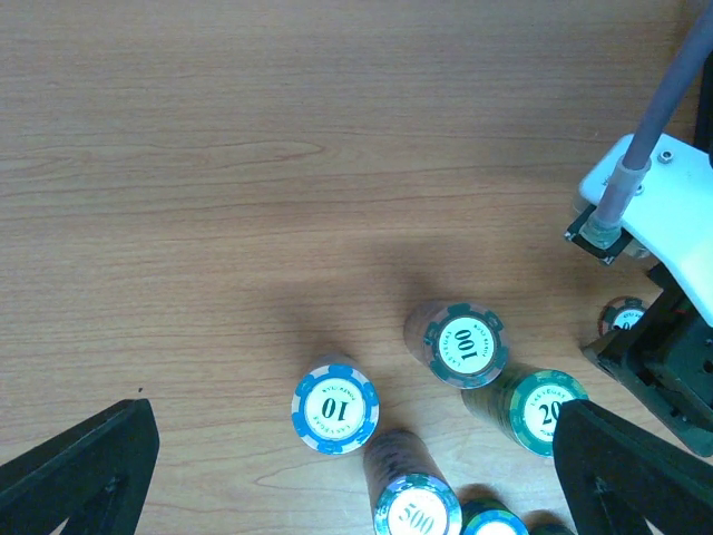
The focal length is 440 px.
Operator: How far from the camera would you say the chip stacks @ (462, 347) is? (in millimeters) Roughly is fine.
Robot: Somewhere near 202 mm.
Operator: From this vantage point, how far off is the spot at pixel (253, 155)? (in millimeters) Roughly is fine.
Robot: The depth is 276 mm.
Operator: At what distance from the camera does the spot at pixel (139, 459) appear? (in millimeters) Roughly is fine.
Robot: It's about 89 mm away.
Operator: Work out how far the chip stacks @ (462, 347) is from the spot at pixel (452, 205). (in millimeters) Roughly is fine.
Robot: That's roughly 109 mm.
Operator: The spot at pixel (344, 126) is less than 500 mm from camera, true?
Robot: Yes
Operator: depth of the spot at pixel (452, 205)
(in millimeters) Roughly is fine.
Robot: The spot at pixel (452, 205) sits about 278 mm away.
